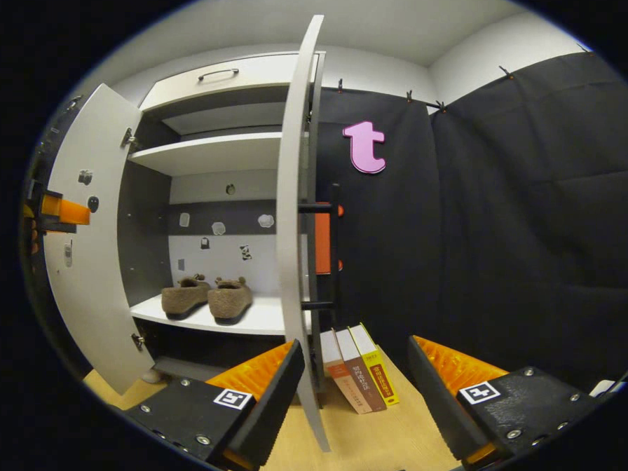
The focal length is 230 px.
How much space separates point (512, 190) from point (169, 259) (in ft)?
4.17

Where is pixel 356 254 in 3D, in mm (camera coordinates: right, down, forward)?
(162, 84, 846)

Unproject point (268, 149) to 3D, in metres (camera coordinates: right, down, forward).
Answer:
(-0.124, -0.246, 0.530)

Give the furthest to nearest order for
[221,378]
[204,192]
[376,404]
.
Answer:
[204,192], [376,404], [221,378]

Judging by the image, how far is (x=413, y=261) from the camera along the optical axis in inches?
33.78

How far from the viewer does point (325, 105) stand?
0.88 m

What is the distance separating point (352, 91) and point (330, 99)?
14.6cm

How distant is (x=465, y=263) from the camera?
0.77 m

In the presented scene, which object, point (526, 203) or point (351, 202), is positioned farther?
point (351, 202)

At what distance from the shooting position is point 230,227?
2.339 feet

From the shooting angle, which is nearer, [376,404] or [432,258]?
[376,404]

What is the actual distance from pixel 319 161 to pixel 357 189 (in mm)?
196

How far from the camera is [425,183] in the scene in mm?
874

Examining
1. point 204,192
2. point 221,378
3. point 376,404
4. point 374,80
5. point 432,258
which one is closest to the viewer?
point 221,378

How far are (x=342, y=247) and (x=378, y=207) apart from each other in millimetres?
230

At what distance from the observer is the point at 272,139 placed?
464 mm

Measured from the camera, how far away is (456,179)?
32.67 inches

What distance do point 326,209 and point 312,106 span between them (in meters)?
0.35

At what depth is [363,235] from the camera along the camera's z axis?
850mm

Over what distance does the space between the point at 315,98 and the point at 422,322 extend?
1026 millimetres

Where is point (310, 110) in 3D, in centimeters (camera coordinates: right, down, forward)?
(-1.8, -30.0, 41.0)

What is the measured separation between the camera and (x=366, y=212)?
2.797 ft
